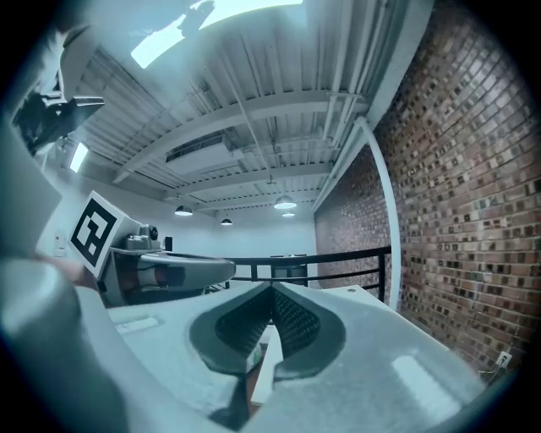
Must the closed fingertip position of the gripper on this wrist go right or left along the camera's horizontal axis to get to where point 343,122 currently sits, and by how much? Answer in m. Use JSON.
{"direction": "right", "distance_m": 0.949}

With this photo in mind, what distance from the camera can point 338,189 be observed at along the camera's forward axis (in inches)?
110.13

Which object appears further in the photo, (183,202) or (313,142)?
(183,202)

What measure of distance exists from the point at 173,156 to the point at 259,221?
390.9 cm

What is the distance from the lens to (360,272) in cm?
113.3

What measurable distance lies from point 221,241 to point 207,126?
4825 millimetres

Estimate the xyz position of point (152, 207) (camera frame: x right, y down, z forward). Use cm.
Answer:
(-412.1, -37.6, 346.0)

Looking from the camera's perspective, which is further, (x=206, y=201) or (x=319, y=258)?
(x=206, y=201)

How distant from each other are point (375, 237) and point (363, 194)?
69.7 centimetres

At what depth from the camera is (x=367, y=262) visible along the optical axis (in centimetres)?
168.2

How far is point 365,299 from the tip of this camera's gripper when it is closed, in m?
0.865

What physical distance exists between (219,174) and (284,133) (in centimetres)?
215.0

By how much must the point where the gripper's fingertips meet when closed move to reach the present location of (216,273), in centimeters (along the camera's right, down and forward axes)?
(-5.8, 1.2, 3.0)

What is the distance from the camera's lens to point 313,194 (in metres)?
4.705

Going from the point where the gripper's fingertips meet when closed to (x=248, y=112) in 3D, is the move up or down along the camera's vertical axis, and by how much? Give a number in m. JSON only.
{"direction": "up", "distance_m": 1.361}

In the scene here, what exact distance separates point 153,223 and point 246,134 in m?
4.237

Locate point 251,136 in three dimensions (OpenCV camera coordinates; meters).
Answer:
(-0.372, -1.488, 2.076)

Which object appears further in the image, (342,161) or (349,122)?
(342,161)

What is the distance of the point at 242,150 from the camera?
6.743 feet

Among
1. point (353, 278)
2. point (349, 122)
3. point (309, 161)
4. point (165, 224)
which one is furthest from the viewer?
point (165, 224)

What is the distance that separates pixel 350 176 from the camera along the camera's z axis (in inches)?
82.41

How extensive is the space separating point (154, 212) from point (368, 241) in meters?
5.880

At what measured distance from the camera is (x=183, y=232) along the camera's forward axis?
469.2 centimetres

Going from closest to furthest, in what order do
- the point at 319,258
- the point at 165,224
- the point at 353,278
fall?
the point at 319,258, the point at 353,278, the point at 165,224

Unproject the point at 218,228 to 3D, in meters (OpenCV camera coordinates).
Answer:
(-2.429, 0.468, 5.548)

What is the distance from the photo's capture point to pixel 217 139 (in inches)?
71.73

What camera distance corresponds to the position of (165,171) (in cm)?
269.0
